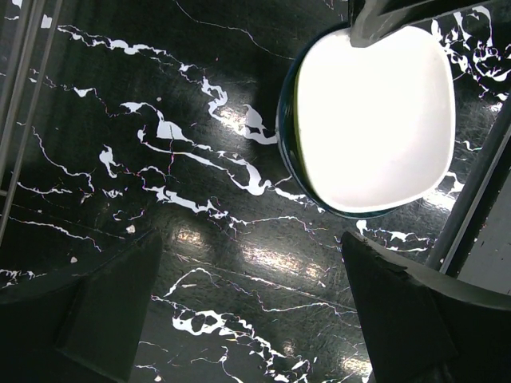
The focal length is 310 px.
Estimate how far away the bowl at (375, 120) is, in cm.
17.5
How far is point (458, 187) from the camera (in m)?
0.278
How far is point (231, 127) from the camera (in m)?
0.234
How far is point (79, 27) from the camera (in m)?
0.204
